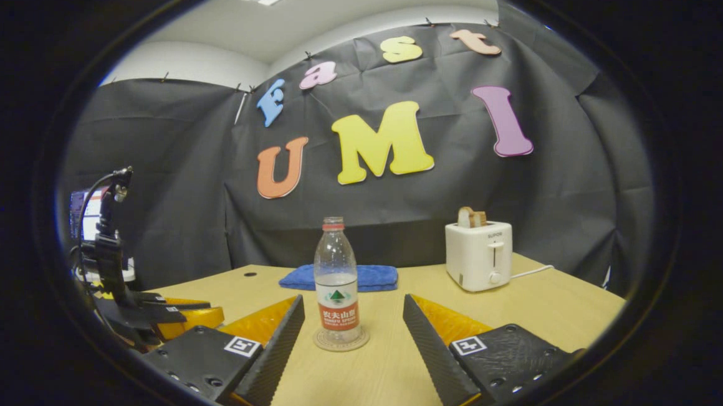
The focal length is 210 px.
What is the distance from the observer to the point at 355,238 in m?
0.69

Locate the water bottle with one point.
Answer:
(336, 279)

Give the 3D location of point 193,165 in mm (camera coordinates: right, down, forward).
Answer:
(-1034, -276, 889)

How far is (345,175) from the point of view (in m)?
0.72

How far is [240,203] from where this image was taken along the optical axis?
98.1 centimetres

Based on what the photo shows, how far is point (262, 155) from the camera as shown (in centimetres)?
95.6

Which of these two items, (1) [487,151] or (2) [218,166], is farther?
(2) [218,166]

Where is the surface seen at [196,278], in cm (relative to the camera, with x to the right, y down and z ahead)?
(-94.4, 47.6, 76.4)

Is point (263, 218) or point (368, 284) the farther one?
point (263, 218)

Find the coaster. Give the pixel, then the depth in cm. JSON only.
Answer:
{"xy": [341, 342], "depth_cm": 23.5}

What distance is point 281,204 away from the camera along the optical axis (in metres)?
0.85

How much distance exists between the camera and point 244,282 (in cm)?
56.0

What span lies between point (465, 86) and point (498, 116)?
0.630 ft

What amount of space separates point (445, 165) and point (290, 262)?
2.507 feet

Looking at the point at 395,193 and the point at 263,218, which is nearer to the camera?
the point at 395,193

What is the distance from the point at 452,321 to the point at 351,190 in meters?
0.64

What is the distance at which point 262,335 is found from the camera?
7.5cm

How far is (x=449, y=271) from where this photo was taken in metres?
0.49

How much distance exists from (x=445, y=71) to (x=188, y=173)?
1.46 m
